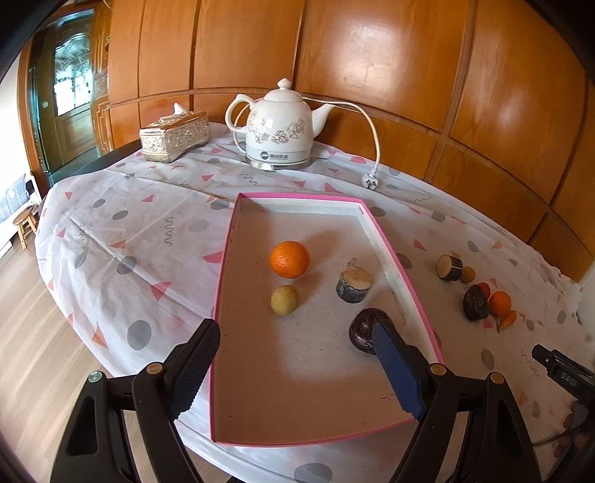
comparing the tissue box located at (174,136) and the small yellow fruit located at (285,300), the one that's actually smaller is the small yellow fruit.
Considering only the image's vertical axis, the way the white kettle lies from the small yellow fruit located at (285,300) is up.
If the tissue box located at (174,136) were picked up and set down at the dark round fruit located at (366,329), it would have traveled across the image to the right.
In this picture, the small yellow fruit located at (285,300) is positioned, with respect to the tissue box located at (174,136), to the right.
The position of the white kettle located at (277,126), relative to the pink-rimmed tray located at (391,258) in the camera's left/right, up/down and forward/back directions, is 0.148 meters left, 0.257 meters up and 0.138 meters forward.
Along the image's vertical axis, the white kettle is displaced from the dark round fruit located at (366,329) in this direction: up.
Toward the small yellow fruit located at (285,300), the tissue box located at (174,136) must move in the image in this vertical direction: down.
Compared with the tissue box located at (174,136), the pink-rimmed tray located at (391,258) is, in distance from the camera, closer.
